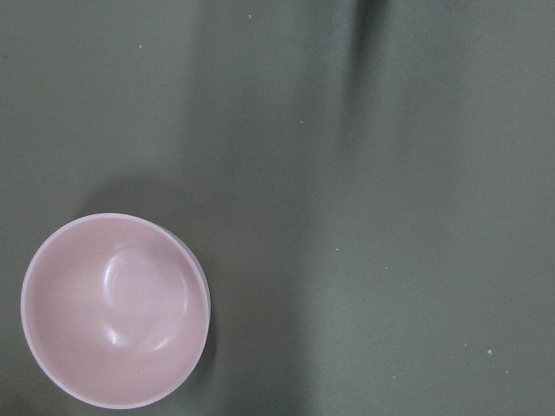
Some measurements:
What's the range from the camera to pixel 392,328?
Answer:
307 mm.
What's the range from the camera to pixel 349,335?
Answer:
310 mm.
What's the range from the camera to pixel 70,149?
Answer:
329 mm.
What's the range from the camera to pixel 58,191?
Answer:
332 mm.
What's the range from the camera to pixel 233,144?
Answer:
315 mm.
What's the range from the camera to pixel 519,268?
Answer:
296 mm.
